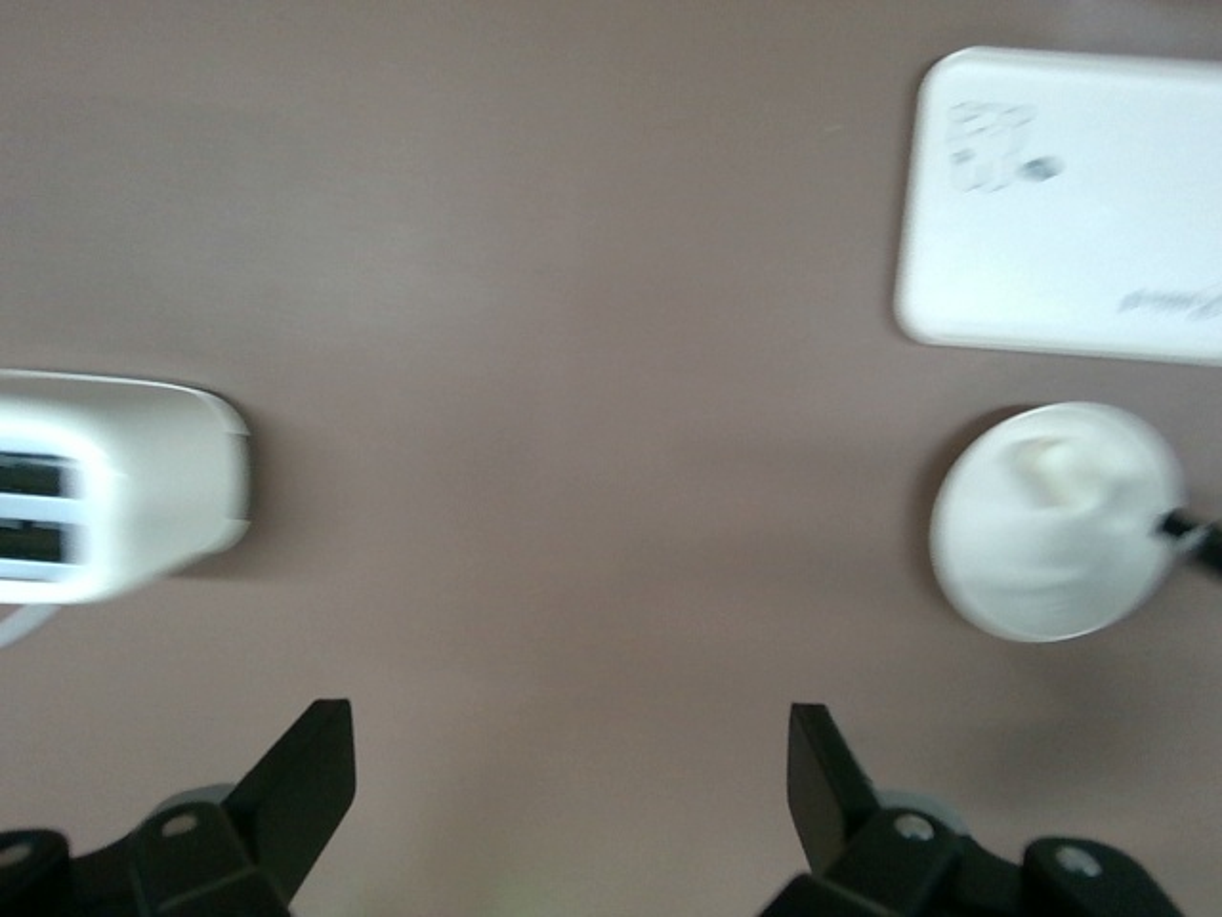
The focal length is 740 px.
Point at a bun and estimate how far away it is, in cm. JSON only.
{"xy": [1060, 472], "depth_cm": 60.9}
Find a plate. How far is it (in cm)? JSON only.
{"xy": [1032, 562], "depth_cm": 62.0}
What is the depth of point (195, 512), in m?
0.511
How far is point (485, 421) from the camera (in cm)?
59.7
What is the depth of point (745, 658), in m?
0.632
